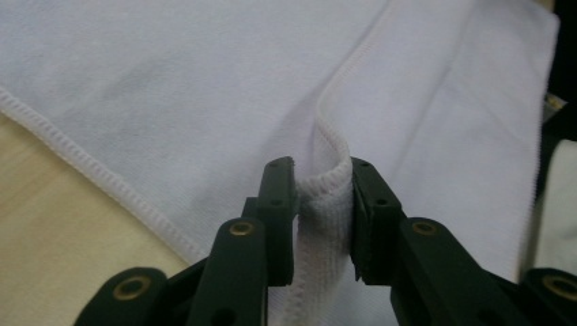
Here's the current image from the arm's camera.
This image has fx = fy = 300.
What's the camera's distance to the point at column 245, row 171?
It's 13.4 centimetres away.

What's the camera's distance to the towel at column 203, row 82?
It's 15.0 centimetres away.

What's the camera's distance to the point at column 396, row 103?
It's 17.5 centimetres away.

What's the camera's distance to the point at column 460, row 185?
It's 16.1 centimetres away.

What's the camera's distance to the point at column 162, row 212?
It's 11.7 centimetres away.

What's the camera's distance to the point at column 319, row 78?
It's 17.1 centimetres away.

